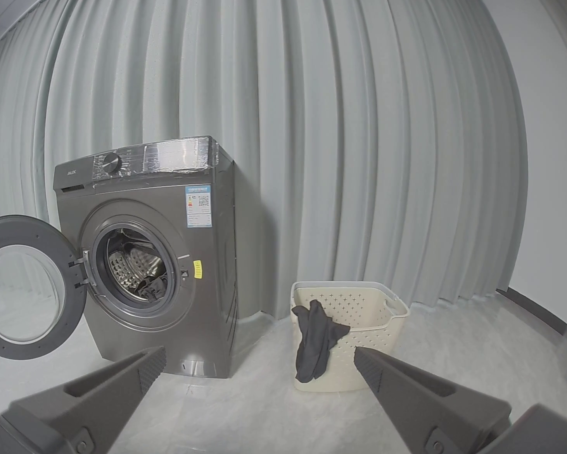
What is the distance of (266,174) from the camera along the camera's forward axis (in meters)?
0.95

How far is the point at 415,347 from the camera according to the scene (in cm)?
82.2

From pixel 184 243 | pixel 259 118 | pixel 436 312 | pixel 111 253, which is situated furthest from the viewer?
pixel 436 312

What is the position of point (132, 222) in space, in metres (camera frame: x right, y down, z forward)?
(-0.434, -0.021, 0.489)

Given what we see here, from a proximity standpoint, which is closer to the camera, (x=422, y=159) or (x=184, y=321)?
(x=184, y=321)

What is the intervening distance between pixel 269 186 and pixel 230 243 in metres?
0.34

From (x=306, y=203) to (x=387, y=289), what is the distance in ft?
1.77

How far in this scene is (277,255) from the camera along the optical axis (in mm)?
980

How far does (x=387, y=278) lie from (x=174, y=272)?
3.482ft

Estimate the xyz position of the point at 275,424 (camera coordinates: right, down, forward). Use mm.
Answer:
(-2, 623, 463)

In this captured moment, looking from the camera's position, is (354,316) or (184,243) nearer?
(184,243)

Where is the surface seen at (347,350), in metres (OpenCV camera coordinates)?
(0.212, 0.382, 0.558)

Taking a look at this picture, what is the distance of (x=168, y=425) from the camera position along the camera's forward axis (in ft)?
1.27

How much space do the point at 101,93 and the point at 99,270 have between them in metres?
1.01

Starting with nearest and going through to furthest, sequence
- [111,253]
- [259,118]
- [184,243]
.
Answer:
[184,243]
[111,253]
[259,118]

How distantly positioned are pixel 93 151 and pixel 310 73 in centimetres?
118.9

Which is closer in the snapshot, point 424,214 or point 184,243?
point 184,243

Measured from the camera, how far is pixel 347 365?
57.0 centimetres

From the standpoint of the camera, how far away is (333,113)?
2.845 feet

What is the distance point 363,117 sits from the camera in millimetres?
895

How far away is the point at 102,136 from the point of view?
79.5cm

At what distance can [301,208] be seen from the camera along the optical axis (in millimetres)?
1019

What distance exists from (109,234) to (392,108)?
4.409 ft
